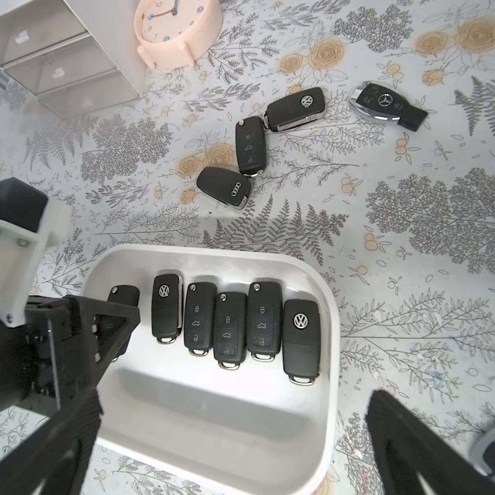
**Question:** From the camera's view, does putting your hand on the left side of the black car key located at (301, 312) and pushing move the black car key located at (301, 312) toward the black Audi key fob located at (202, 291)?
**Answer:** no

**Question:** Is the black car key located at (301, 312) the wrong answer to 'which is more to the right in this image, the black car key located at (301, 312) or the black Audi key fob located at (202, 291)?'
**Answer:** no

